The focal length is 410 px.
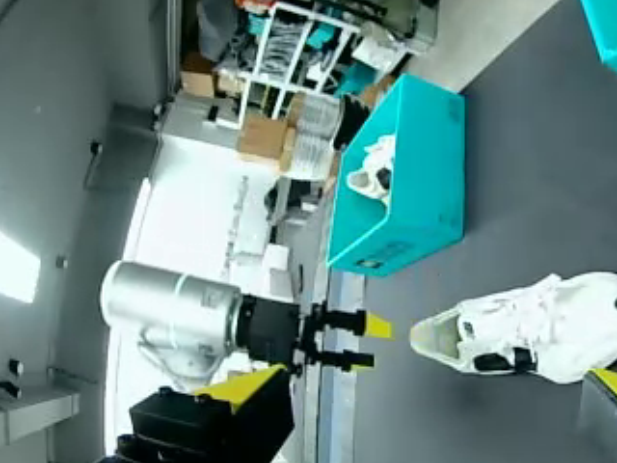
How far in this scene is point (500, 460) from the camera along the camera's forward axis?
42.8cm

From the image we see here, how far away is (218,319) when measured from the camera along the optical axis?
487 mm

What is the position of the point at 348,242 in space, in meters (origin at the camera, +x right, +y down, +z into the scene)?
(0.096, 0.026, 0.983)

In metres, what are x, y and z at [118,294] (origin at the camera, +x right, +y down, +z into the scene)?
(-0.258, 0.079, 0.494)

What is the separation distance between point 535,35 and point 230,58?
3.795 metres

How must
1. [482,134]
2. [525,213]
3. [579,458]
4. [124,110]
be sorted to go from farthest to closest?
[124,110], [482,134], [525,213], [579,458]

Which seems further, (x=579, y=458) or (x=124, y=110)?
(x=124, y=110)

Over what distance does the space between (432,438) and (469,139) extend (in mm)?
537

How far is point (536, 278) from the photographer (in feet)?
1.439

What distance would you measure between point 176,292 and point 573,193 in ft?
1.657

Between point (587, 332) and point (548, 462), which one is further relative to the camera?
point (548, 462)

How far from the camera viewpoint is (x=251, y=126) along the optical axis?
9.915 feet

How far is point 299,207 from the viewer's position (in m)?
4.137

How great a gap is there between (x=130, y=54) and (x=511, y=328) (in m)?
4.964

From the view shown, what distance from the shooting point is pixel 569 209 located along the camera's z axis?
0.403 meters

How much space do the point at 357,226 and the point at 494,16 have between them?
2126 mm

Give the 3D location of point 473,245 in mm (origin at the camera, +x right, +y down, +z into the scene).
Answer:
(259, 24, 601)

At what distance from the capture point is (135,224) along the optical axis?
15.987ft

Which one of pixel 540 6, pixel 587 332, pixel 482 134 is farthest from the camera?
pixel 540 6

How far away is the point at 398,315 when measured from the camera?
2.739ft

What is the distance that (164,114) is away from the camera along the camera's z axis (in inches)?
205.18
